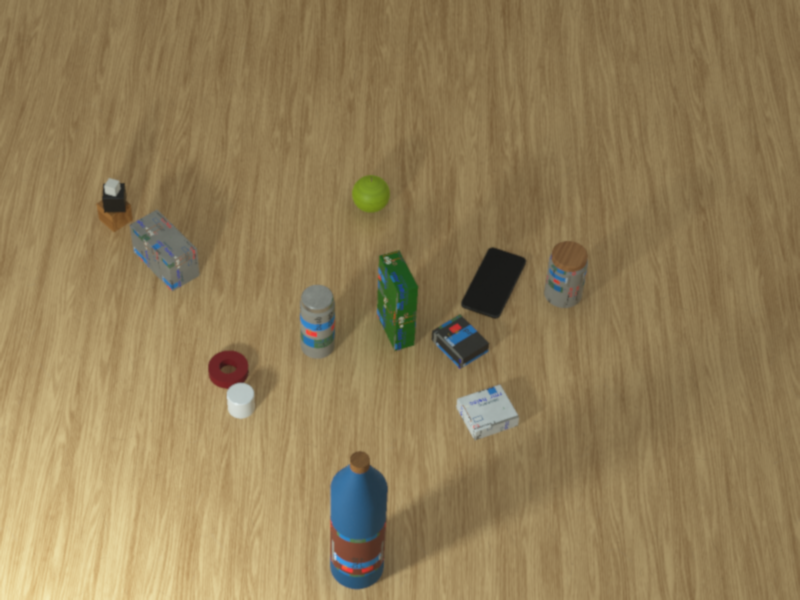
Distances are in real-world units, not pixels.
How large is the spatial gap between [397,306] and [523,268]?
341 mm

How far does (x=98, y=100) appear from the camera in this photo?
3294 mm

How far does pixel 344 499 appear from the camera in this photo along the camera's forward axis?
2412 mm

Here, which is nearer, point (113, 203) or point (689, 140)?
point (113, 203)

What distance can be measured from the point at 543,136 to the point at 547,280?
434 millimetres

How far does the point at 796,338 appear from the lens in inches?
116.44

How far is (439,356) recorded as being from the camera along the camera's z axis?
2.902m

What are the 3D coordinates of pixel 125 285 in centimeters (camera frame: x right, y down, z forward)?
(-51.2, -2.7, 298.3)

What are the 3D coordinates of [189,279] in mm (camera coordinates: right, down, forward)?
(-393, -38, 2989)

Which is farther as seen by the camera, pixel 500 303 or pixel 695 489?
pixel 500 303

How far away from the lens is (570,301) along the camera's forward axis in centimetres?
296.5

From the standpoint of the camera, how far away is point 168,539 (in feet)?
8.663

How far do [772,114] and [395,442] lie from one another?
1153 millimetres

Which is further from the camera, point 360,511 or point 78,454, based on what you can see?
point 78,454

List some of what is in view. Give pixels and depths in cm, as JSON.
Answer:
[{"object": "cylinder", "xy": [240, 400], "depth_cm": 277.2}]

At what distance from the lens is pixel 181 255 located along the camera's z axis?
293.1cm

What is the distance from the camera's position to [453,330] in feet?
9.534

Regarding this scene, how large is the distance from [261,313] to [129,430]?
0.342m
